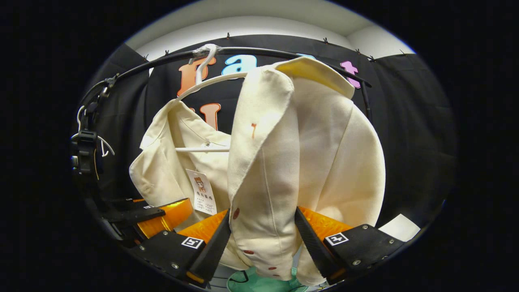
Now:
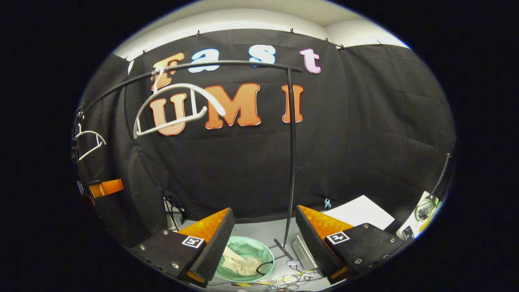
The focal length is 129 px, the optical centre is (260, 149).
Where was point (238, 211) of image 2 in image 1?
hidden
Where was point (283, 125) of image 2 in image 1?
hidden
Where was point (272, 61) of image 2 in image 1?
hidden
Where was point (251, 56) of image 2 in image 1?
hidden
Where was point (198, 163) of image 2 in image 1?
hidden
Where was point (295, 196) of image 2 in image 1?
hidden
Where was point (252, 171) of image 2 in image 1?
hidden
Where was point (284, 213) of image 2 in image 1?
hidden
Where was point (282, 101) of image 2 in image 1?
hidden
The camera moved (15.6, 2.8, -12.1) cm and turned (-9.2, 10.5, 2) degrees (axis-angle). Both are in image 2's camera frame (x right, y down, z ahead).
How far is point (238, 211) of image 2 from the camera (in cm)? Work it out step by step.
In image 1: hidden, so can't triangulate
Depth by eye ≈ 118.7 cm
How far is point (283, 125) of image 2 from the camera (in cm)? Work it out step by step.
In image 1: hidden, so can't triangulate
Depth by eye ≈ 92.3 cm
